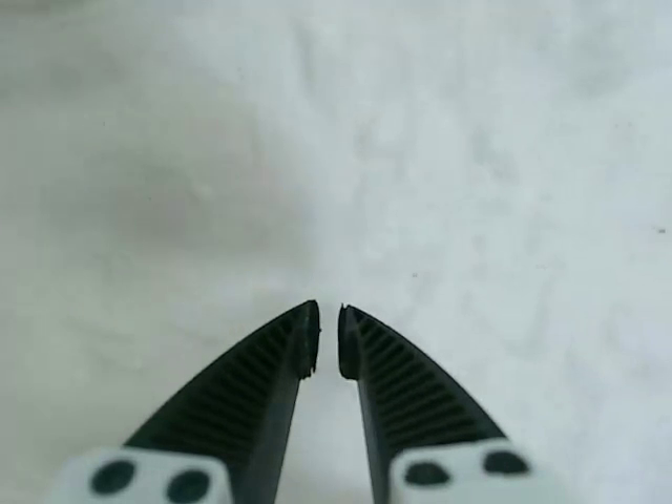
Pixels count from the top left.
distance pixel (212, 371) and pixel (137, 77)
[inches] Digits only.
2.9
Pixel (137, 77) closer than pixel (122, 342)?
Yes.
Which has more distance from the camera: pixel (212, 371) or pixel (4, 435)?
pixel (4, 435)
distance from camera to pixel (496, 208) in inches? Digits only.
5.1
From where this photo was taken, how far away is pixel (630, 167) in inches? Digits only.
4.9
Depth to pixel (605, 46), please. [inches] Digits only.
4.4
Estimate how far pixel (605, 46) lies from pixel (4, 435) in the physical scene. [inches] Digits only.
9.4
